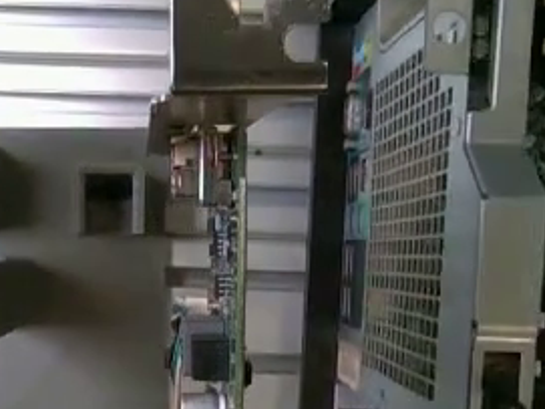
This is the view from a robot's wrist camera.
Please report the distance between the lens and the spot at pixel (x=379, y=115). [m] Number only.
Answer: 0.325
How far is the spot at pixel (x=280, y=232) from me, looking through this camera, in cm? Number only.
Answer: 38.2
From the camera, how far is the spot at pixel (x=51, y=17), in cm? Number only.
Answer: 37.4
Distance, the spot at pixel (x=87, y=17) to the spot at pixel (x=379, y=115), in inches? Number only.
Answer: 5.8
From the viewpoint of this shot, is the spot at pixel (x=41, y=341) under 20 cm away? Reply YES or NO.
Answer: NO.
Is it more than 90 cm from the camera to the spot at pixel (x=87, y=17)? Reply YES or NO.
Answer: NO.
